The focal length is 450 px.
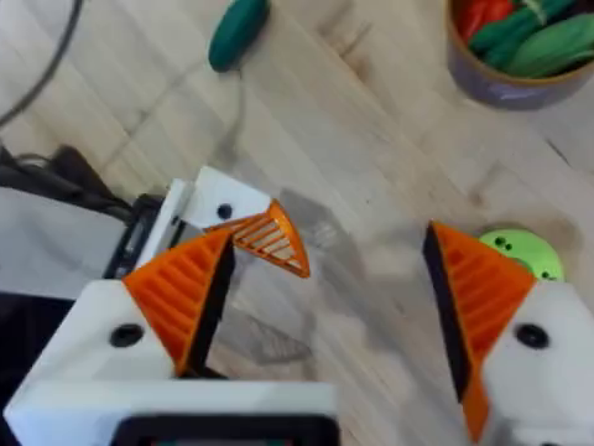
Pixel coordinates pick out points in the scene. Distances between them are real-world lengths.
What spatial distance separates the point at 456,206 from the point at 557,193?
3.66 inches

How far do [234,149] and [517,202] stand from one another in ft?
0.961

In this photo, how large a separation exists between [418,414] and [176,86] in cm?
43.1

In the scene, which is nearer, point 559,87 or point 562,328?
point 562,328

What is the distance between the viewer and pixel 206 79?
495 mm

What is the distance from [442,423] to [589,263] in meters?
0.209

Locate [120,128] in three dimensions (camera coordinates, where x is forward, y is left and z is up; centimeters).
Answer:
(52.1, 20.0, 10.8)

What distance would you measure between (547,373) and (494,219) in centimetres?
34.9

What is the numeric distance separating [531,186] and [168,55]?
1.324 feet

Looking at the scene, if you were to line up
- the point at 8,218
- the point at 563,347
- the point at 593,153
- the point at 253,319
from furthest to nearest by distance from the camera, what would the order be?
the point at 253,319 > the point at 593,153 > the point at 8,218 > the point at 563,347

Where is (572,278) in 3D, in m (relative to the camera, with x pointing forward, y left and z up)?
(0.417, -0.259, -0.052)

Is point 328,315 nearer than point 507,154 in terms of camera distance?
No

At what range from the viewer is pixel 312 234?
0.474 m

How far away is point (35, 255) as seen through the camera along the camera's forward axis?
10.32 inches

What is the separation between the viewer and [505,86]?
35.3 centimetres

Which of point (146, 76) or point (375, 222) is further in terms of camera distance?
point (146, 76)

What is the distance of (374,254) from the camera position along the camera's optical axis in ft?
1.506

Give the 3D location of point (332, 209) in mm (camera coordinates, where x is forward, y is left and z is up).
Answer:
(468, -37, 14)

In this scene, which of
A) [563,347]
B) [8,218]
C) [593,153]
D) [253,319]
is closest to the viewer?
[563,347]

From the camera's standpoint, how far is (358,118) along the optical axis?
45.9 cm

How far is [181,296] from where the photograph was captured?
5.63 inches

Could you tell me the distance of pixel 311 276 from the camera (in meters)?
0.475

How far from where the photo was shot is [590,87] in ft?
1.343
